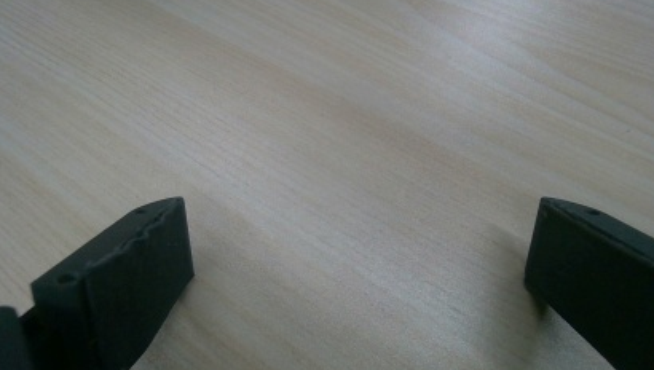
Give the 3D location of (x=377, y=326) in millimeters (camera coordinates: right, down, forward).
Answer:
(14, 39, 97)

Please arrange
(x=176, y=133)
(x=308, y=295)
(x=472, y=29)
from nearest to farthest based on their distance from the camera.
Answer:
(x=308, y=295)
(x=176, y=133)
(x=472, y=29)

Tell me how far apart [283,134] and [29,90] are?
3.99 inches

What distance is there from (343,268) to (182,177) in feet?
0.202

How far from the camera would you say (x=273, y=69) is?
0.138 m

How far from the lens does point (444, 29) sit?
14.9 cm

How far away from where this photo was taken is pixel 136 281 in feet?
0.210

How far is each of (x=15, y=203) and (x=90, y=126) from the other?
3.4 centimetres

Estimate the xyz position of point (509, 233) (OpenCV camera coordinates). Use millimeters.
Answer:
(58, 15, 109)

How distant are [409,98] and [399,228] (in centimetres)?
5.3

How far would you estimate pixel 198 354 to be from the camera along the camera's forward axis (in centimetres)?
9.3

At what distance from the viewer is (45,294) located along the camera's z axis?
51 mm

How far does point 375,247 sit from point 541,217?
0.149ft

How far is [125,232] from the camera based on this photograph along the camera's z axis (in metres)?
0.065

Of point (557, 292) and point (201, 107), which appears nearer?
point (557, 292)

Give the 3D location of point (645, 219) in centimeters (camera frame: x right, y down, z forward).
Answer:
(10.3, 1.1, 11.2)

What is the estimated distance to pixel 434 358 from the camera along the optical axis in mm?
94

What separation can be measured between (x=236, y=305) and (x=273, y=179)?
4.1 centimetres

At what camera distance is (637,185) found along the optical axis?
0.117 m

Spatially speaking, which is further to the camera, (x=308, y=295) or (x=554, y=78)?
(x=554, y=78)

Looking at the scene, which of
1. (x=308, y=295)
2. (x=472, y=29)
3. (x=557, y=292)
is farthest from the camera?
(x=472, y=29)

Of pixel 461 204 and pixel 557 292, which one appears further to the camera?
pixel 461 204

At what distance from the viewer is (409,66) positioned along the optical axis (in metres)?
0.139
